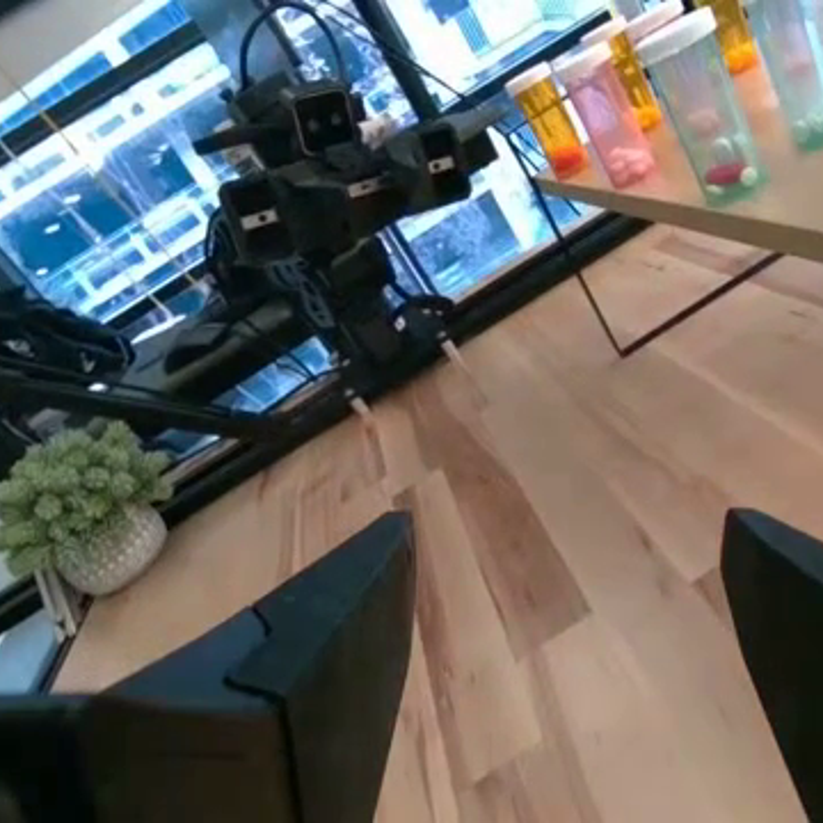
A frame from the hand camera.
For the tool tip to get to the pink bottle, move it 2 cm to the right, 8 cm up and 27 cm forward.
